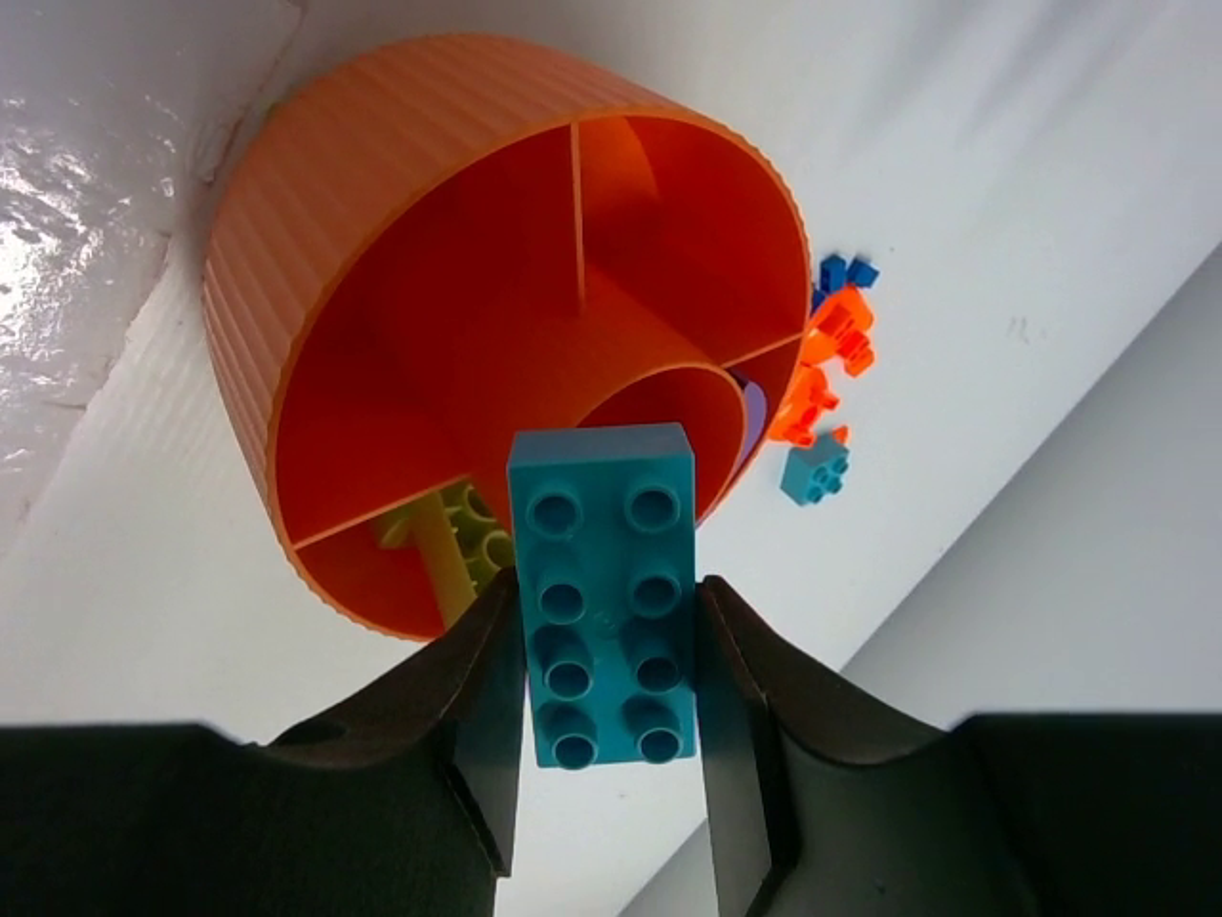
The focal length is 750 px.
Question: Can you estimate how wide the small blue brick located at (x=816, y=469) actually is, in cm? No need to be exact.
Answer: 4 centimeters

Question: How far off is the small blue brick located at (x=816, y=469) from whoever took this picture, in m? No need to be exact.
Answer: 0.44 meters

